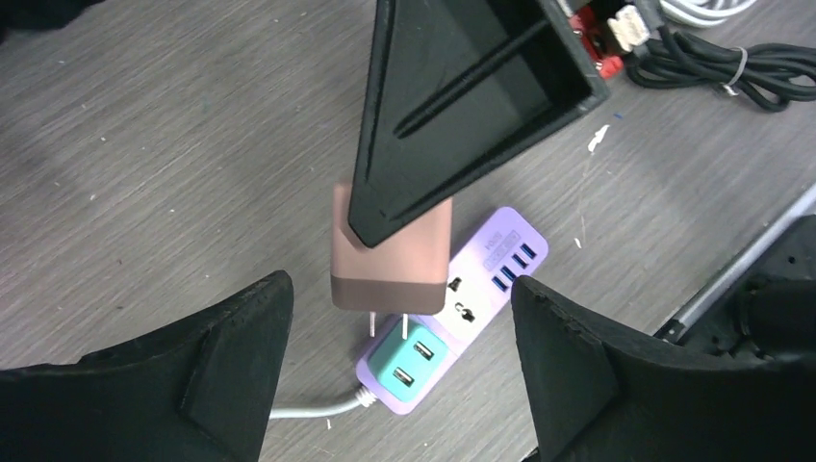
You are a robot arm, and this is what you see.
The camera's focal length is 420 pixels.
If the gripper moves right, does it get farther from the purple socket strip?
no
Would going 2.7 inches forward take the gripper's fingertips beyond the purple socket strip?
no
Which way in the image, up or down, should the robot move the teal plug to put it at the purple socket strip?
up
